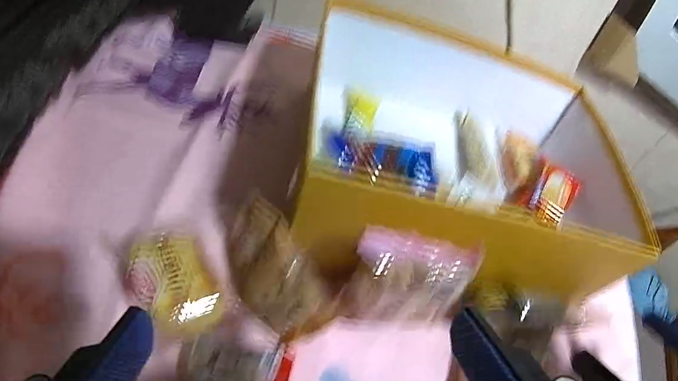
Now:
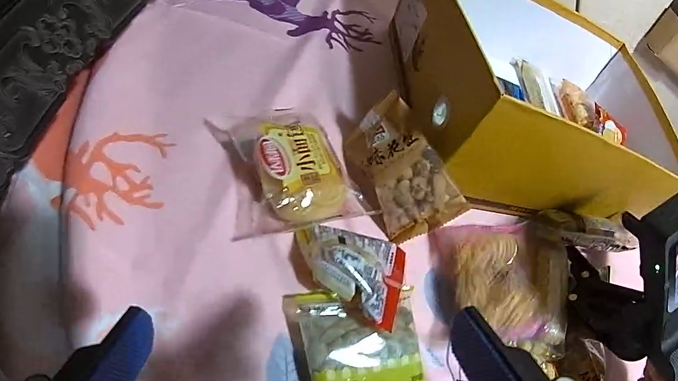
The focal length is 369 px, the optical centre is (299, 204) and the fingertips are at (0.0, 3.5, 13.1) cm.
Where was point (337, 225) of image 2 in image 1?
[219, 335]
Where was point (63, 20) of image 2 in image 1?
out of view
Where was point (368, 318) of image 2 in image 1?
out of view
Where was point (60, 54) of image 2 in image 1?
out of view
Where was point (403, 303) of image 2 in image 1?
out of view
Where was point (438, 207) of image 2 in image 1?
[311, 314]
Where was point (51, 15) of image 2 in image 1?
out of view
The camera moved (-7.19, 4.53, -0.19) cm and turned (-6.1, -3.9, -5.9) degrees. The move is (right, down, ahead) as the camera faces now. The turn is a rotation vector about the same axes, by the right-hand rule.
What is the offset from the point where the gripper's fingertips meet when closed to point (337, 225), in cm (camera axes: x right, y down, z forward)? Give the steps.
Match in image 1: (219, 335)
Lens distortion: small
With the camera's turn undone = (219, 335) rotated by (6.1, 3.9, 5.9) degrees = (236, 284)
Parallax in x = 236 - 337 = -101 px
Pixels from centre = 236 - 299 = -63 px
Depth = (focal length · move right - pixels from centre · move ahead) / parallax = (369 · (-7.19) - (-63) · (-0.19)) / (-101) = (-2653.11 - 11.97) / (-101) = -2665.08 / (-101) = 26.4 cm
Right of the camera = (x - centre x) · depth / focal length = (337 - 299) · 26.4 / 369 = 2.7 cm
Down from the camera = (y - centre y) · depth / focal length = (225 - 204) · 26.4 / 369 = 1.5 cm
From the fingertips = (right, down, depth) - fingertips = (2.7, 1.5, 26.4) - (0.0, 3.5, 13.1) = (2.7, -2.0, 13.3) cm
Between the fingers? no
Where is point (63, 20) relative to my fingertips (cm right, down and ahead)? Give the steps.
Match in image 1: out of view, so can't triangulate
Estimated depth ≈ 19.8 cm
Right of the camera ≈ -16.7 cm
Down from the camera ≈ -13.1 cm
From the fingertips = (right, down, depth) - fingertips = (-16.7, -13.1, 19.8) - (0.0, 3.5, 13.1) = (-16.7, -16.6, 6.7) cm
Between the fingers? no
